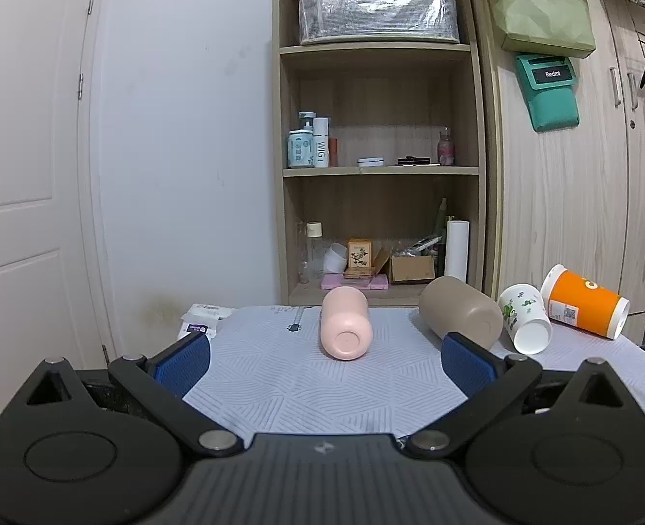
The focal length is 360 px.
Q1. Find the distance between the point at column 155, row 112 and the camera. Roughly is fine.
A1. about 1.16 meters

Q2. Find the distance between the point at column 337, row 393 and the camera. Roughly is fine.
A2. about 0.34 meters

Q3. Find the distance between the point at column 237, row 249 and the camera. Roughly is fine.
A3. about 1.25 meters

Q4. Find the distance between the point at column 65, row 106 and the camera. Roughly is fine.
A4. about 1.00 meters

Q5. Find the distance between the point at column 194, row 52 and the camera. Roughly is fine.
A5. about 1.10 meters

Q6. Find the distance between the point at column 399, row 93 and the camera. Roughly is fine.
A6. about 0.99 meters

